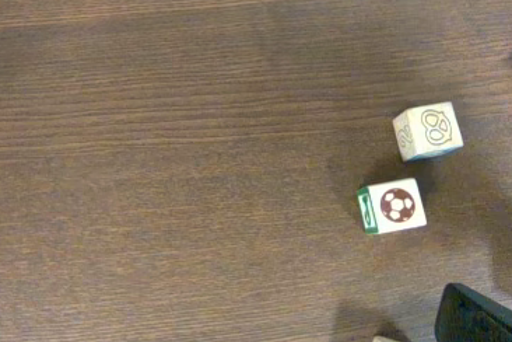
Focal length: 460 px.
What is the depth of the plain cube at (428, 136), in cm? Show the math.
Actual size ≈ 3.2 cm
Edge pixels: (421, 107), (433, 156)
Apparent size = √((433 - 421)² + (156 - 107)²) = 50 px
Distance = focal length · actual size / apparent size = 460 · 3.2 / 50 = 29.4 cm
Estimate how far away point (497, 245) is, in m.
0.303
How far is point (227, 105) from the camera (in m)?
0.330
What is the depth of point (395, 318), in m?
0.296
